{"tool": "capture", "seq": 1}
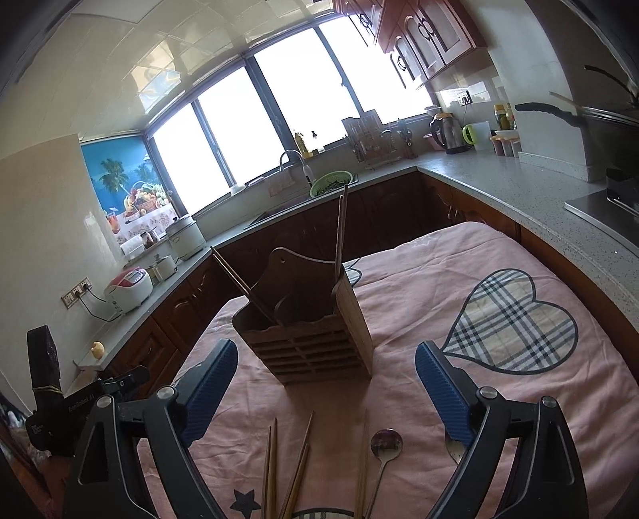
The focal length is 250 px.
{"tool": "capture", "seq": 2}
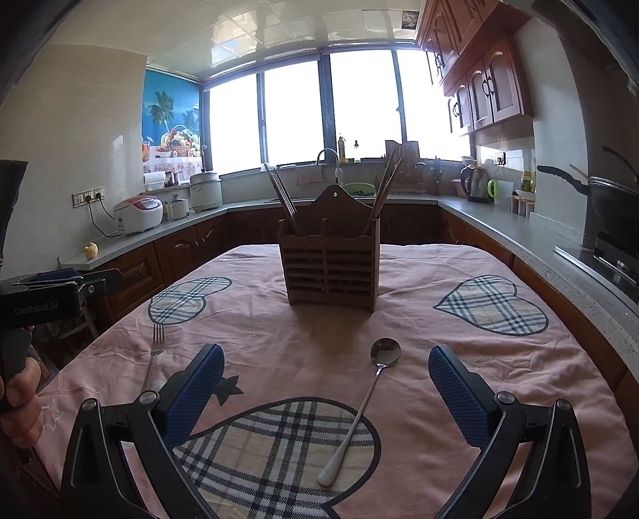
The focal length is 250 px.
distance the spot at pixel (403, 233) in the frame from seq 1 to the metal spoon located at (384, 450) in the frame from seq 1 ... 134.3 cm.
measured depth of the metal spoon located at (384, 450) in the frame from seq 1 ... 19.7 cm.
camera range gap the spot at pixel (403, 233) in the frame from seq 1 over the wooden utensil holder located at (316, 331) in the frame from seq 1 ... 113.3 cm.
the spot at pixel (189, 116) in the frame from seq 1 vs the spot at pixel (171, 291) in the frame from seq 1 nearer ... The spot at pixel (171, 291) in the frame from seq 1.
